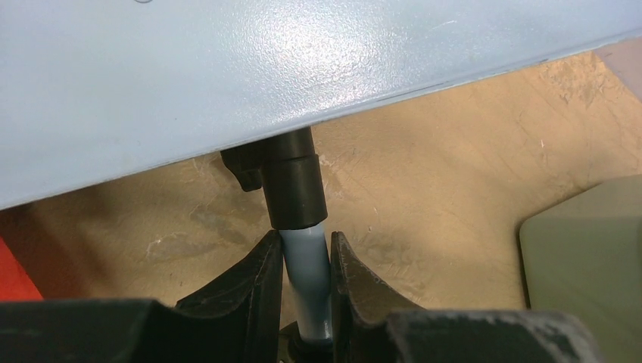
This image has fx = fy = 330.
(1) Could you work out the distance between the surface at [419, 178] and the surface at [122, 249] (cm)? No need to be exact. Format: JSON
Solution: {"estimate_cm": 19}
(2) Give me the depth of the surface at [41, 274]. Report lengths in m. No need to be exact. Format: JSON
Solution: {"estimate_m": 0.14}
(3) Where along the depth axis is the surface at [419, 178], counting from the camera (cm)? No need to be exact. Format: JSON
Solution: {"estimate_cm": 24}
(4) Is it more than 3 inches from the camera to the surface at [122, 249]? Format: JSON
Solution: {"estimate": true}
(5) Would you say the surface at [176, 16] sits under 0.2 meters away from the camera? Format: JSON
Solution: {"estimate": true}
